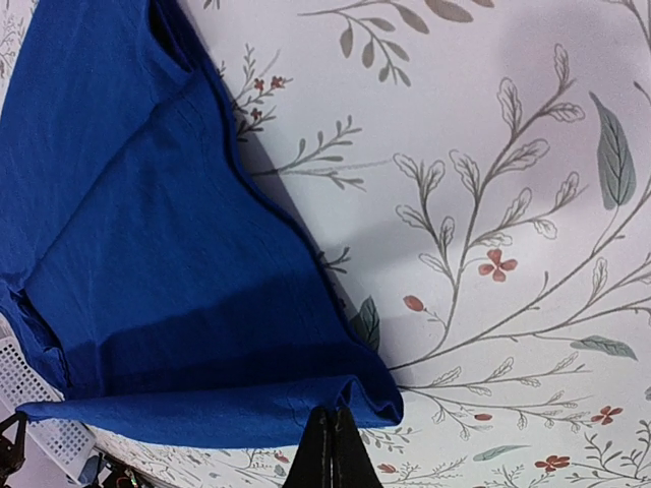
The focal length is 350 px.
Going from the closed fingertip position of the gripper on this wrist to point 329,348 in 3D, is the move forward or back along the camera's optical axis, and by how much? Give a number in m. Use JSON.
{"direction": "forward", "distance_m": 0.044}

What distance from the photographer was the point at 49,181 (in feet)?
0.563

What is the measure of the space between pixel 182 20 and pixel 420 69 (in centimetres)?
8.7

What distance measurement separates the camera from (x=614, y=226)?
0.082 meters

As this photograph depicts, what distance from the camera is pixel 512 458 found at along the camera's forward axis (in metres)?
0.140

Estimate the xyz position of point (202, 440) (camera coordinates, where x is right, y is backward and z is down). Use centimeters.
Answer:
(-7.1, -16.7, 11.3)

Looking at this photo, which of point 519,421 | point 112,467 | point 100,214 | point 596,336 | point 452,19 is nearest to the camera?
point 452,19

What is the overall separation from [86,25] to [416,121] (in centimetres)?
15.3

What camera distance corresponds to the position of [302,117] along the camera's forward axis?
0.346 feet

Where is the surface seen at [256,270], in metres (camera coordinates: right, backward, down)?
(-0.028, -0.137, 0.011)

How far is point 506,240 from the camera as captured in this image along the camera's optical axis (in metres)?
0.099

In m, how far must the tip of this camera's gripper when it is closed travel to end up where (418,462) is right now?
0.113

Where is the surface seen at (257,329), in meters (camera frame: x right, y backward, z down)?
(-0.031, -0.151, 0.040)

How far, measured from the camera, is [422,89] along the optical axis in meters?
0.089

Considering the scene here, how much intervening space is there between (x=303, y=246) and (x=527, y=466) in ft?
0.552

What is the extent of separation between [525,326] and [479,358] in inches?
0.90

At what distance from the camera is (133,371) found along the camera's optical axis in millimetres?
228

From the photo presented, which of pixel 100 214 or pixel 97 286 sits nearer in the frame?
pixel 100 214

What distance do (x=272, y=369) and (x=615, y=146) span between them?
0.538 ft

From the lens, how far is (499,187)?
0.093 metres

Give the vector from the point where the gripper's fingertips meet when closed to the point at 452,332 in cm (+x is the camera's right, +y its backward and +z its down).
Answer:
(4.5, -2.7, -1.9)

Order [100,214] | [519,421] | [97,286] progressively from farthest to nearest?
[97,286] > [100,214] > [519,421]

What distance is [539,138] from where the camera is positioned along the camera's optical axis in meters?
0.082

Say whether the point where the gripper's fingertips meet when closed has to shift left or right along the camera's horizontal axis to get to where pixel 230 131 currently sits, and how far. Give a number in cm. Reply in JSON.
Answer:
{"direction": "left", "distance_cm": 3.5}

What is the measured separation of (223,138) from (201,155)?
14mm

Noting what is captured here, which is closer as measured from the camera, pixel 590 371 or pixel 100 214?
pixel 590 371

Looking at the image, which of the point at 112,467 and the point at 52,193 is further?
the point at 112,467
